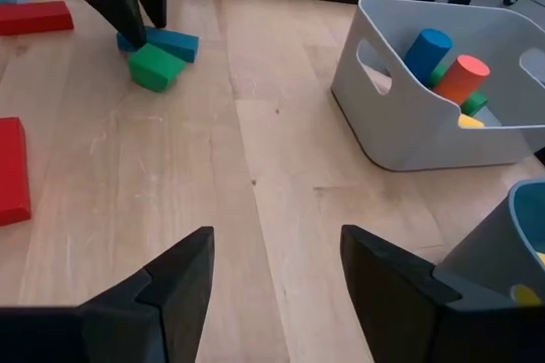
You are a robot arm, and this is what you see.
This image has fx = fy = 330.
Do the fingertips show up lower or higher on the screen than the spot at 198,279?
Higher
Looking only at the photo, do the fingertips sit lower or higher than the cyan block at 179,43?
Lower
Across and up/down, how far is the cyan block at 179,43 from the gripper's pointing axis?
2.8in left, 2.8in up
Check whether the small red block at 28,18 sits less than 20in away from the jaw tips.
Yep
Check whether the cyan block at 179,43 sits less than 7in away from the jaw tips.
Nope
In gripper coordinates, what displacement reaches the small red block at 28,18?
8.0in left, 3.6in up, 8.7in forward
